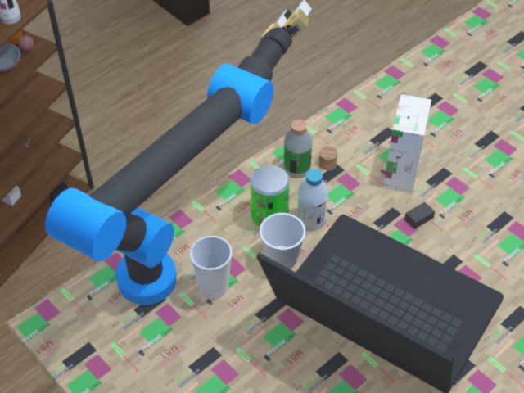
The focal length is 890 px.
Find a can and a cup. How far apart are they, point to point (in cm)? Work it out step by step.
Can: pixel (268, 192), depth ≈ 163.5 cm
Cup: pixel (211, 258), depth ≈ 161.1 cm
Offset across the image ≈ 15.7 cm
Depth offset = 163.5 − 161.1 = 2.4 cm
Straight-line distance = √(offset across the image² + depth offset²) = √(15.7² + 2.4²) = 15.9 cm
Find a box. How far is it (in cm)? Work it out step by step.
Location: (406, 143)
Edges: (396, 190), (415, 97)
Span in pixels = √((415 − 396)² + (190 − 97)²) = 95 px
Real span ≈ 19.1 cm
Depth = focal length × real span ÷ span in pixels = 890 × 19.1 ÷ 95 = 178.9 cm
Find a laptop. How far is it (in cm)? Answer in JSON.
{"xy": [392, 296], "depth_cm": 160.6}
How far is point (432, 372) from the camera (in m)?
1.420
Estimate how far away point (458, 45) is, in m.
2.059
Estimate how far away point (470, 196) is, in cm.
177.1
